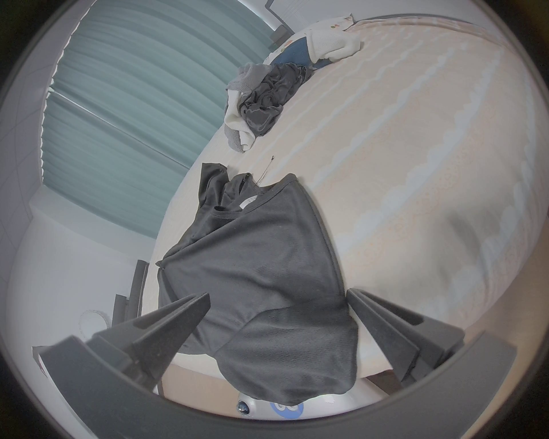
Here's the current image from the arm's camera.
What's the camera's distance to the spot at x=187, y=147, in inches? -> The z-distance from the camera to the spot at x=187, y=147 is 56.0 inches.
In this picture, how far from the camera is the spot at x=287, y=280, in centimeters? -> From where the picture was taken, the spot at x=287, y=280 is about 12.7 centimeters away.
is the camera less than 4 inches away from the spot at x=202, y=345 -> nope
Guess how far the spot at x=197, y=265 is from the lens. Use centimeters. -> Along the camera's viewing axis, the spot at x=197, y=265 is 25.5 centimeters out.
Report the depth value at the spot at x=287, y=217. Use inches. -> The spot at x=287, y=217 lies at roughly 6.2 inches from the camera.
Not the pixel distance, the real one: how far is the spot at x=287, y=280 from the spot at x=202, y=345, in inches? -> Going straight from the spot at x=287, y=280 to the spot at x=202, y=345 covers 7.2 inches.
